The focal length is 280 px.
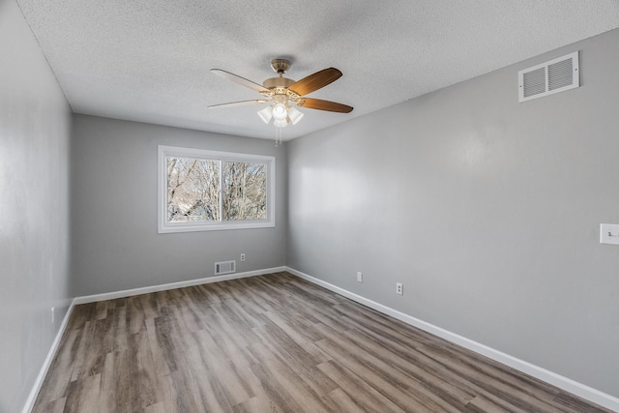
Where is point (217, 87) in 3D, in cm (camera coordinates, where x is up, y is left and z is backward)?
(113, 88, -268)

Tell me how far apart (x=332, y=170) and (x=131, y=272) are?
3139 millimetres

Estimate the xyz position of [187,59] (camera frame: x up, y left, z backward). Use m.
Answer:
(1.13, 0.94, -2.16)

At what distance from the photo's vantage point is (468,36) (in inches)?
73.5

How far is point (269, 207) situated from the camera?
5.17m

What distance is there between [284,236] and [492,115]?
3.73m

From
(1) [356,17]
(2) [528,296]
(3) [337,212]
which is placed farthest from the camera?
(3) [337,212]

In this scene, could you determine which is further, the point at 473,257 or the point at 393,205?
the point at 393,205

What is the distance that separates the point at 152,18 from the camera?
5.54ft

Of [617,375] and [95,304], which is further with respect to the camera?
[95,304]

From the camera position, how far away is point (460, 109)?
258 cm

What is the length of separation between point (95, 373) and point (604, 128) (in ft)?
13.1

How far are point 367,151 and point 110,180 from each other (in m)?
3.38

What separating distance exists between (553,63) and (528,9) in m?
0.67

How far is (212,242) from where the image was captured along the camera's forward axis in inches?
177

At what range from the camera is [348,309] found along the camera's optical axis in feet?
11.3

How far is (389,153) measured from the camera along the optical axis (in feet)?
10.7

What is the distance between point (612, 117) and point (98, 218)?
5.08 m

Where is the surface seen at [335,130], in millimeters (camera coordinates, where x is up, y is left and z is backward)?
(1103, -370, -4070)

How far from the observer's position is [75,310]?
3.33 meters

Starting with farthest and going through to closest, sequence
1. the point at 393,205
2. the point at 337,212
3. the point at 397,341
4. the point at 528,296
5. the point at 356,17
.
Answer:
the point at 337,212, the point at 393,205, the point at 397,341, the point at 528,296, the point at 356,17

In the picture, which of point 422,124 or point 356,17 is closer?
point 356,17

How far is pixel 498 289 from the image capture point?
2334 mm
